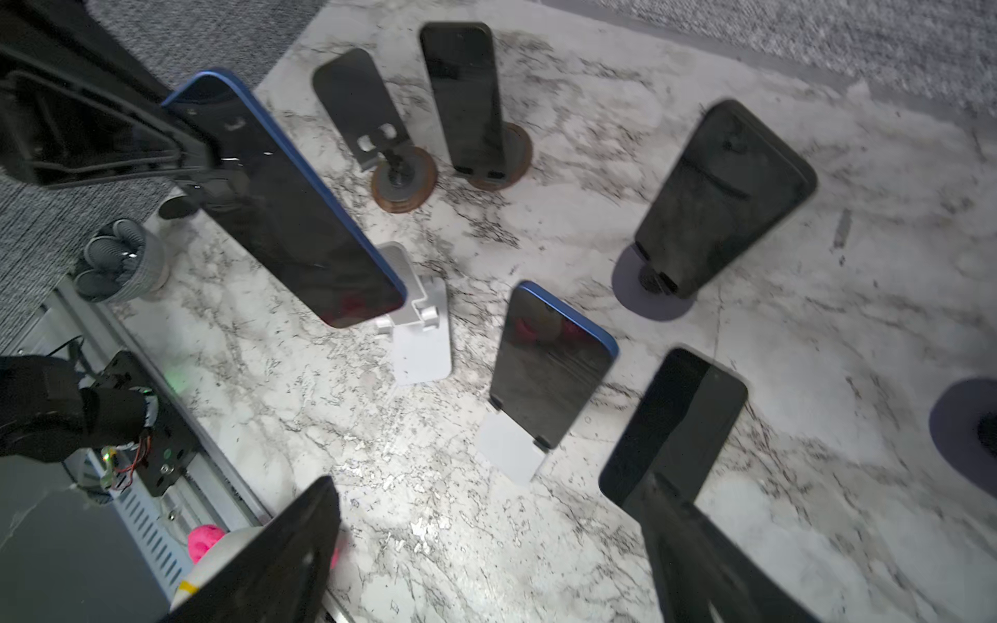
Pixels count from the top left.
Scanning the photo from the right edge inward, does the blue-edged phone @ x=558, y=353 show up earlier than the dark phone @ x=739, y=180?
no
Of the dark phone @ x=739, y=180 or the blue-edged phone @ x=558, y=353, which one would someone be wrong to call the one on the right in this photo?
the blue-edged phone
